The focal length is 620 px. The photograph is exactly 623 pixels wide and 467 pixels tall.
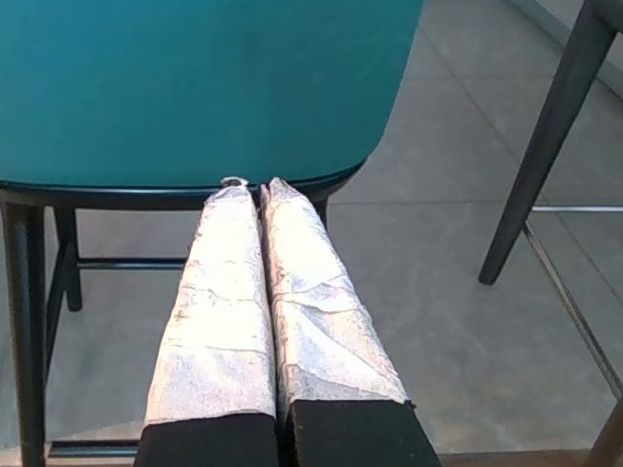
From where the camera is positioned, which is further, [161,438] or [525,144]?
[525,144]

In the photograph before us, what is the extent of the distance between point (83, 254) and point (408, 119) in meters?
0.927

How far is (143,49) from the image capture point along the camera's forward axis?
0.367 metres

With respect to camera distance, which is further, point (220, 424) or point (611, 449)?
point (611, 449)

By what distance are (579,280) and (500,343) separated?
0.253m

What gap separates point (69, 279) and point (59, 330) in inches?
3.90

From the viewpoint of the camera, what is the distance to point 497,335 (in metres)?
1.138

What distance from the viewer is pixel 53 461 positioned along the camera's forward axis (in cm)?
84.2

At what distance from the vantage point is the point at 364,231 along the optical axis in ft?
4.325

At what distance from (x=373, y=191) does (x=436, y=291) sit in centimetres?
31.6

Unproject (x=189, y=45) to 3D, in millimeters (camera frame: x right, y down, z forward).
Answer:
(-74, -115, 371)

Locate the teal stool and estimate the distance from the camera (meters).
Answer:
(153, 28), 0.357 meters

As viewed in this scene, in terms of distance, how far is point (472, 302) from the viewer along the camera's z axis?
119.3 centimetres

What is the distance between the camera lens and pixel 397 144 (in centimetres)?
158.8

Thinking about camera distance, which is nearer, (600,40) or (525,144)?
(600,40)

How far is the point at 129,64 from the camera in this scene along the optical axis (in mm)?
374

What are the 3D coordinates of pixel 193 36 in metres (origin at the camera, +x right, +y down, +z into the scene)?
(-0.071, -0.118, 0.367)

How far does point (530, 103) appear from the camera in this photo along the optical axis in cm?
180.5
